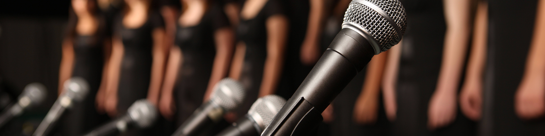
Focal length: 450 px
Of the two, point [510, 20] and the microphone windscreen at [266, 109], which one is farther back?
Point [510, 20] is further away.
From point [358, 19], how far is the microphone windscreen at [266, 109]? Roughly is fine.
Estimated: 8 inches.
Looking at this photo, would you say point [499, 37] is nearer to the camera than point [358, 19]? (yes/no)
no
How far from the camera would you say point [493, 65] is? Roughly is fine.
38 inches or so.
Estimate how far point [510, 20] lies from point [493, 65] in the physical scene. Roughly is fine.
About 4 inches.
